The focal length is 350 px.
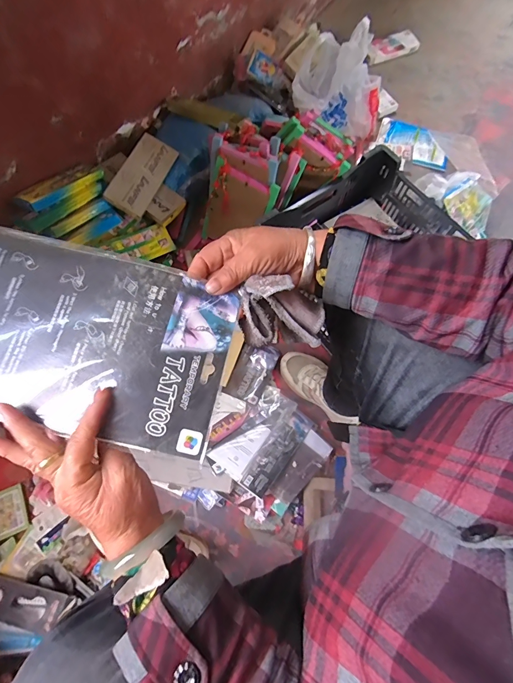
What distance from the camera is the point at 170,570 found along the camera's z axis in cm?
26.8

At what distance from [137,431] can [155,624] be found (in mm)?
137

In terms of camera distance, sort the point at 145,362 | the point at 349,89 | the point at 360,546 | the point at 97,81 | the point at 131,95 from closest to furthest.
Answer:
the point at 360,546 < the point at 145,362 < the point at 97,81 < the point at 131,95 < the point at 349,89

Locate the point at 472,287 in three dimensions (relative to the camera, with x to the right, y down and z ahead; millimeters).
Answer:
(192, -48, 310)

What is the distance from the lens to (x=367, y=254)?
32.7cm

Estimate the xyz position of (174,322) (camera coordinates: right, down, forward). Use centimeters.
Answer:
(-7.4, -1.7, 31.7)

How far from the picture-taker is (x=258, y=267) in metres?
0.33

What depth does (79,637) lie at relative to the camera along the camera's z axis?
306 millimetres

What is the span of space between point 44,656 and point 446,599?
32.8 cm

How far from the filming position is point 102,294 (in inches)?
12.59

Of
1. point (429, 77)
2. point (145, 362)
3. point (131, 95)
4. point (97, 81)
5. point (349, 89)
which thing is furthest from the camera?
point (429, 77)

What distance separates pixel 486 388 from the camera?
277mm

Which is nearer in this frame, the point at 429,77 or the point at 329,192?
the point at 329,192

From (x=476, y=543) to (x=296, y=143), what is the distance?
32.14 inches

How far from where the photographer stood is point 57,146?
738 millimetres

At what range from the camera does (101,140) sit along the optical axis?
84.1 centimetres

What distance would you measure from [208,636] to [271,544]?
0.50m

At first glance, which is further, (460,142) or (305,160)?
(460,142)

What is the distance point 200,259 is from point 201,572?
0.27m

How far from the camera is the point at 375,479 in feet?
0.96

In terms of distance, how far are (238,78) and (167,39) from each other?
0.922 ft

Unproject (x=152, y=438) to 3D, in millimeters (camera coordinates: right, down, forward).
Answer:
(-87, 81, 292)

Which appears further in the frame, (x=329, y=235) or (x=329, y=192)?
(x=329, y=192)
